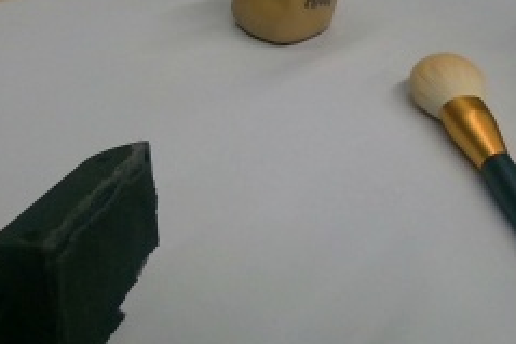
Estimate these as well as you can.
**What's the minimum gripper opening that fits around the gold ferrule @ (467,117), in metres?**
0.026m

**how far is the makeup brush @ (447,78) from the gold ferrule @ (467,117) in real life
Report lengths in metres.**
0.031m

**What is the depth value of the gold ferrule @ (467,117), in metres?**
0.270m

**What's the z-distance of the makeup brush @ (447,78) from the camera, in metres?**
0.288m

